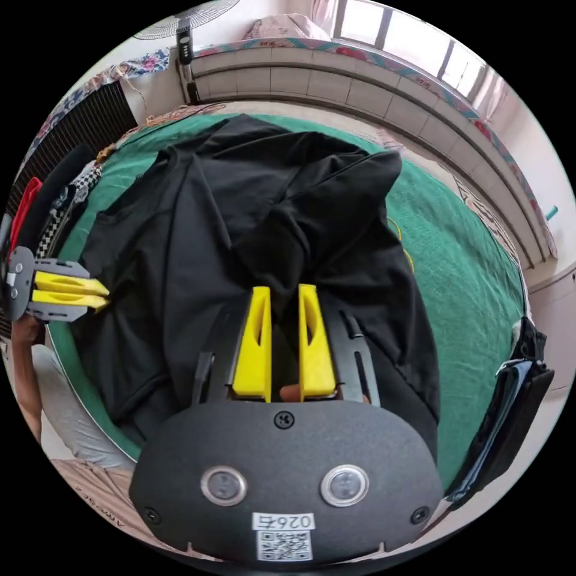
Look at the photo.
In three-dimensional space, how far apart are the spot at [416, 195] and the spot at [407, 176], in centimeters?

7.2 cm

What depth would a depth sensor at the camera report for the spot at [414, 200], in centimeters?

26.3 cm

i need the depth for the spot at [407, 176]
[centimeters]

28.9 cm

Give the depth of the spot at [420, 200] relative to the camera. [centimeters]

26.6 cm

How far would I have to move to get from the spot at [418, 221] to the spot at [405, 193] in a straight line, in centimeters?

8.0 cm

